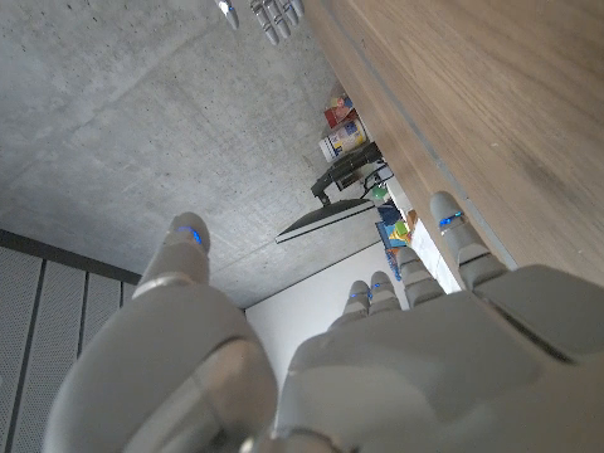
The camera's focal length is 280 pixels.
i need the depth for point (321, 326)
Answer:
approx. 2.17 m
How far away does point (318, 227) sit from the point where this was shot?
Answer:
approx. 0.98 m
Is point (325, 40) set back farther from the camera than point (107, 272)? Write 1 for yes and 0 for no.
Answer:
0
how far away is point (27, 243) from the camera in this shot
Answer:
approx. 1.26 m
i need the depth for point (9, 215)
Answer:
approx. 1.17 m
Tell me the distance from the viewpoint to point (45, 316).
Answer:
approx. 1.21 m
